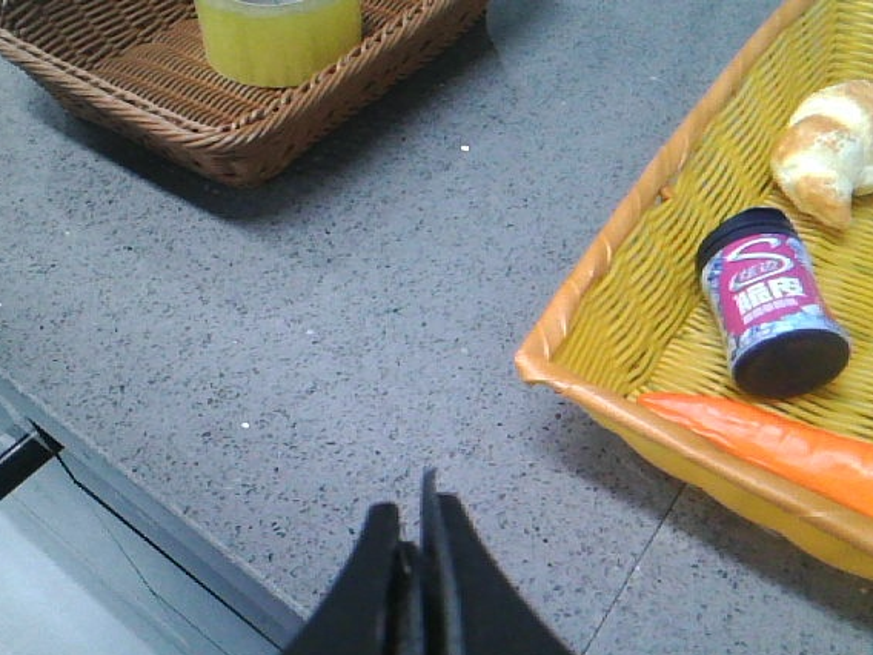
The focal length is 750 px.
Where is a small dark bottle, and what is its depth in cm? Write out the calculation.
Position in the image: (787, 346)
Edges: (725, 222), (806, 391)
Span in pixels = sqrt((806 - 725)**2 + (391 - 222)**2) = 187 px
True span ~ 8.5 cm
Distance = focal length * true span / span in pixels = 750 * 8.5 / 187 = 34.1 cm
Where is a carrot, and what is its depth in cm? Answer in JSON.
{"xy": [849, 469], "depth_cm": 28.7}
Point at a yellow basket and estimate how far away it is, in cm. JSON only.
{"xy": [627, 329], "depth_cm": 34.2}
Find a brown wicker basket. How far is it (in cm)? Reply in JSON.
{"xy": [122, 62], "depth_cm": 54.3}
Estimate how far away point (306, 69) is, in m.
0.504
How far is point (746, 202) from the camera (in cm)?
42.5
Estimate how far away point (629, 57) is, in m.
0.553
